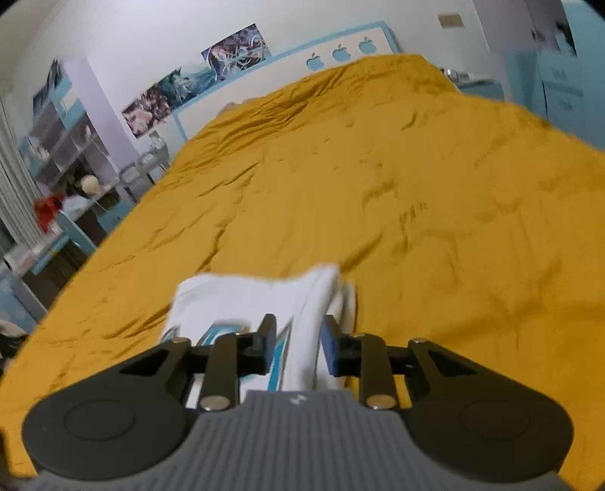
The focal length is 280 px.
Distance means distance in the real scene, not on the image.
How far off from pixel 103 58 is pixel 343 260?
8.599 feet

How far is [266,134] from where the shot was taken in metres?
1.304

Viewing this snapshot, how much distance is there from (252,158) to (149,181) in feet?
3.909

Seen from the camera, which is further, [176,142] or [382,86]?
[176,142]

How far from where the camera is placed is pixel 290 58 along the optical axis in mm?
1438

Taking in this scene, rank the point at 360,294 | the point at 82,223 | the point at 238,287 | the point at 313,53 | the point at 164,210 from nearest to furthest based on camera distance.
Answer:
the point at 360,294, the point at 238,287, the point at 164,210, the point at 313,53, the point at 82,223

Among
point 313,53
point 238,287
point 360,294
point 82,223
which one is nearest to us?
point 360,294

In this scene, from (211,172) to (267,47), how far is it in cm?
100.6

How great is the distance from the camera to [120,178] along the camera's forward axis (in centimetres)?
168.6

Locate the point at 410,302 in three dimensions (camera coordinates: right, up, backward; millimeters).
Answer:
(93, -43, -226)

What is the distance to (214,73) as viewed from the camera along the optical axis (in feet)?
5.187

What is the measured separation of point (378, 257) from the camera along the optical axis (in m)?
0.293

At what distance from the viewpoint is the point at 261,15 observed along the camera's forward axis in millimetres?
1302

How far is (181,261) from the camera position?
53.6 cm

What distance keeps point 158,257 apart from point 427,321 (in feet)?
2.039

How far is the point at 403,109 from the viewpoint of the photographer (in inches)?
30.19

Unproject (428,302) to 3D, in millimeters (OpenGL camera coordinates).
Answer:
(106, -42, -217)

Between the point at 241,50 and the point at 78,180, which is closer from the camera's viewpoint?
the point at 241,50

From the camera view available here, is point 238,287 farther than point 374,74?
No

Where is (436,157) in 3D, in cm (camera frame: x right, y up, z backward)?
(22.9, 16.3, -42.4)

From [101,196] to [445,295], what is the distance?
7.473 feet

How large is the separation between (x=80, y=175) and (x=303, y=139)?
2.534 m

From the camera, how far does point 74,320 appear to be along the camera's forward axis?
55.4 cm
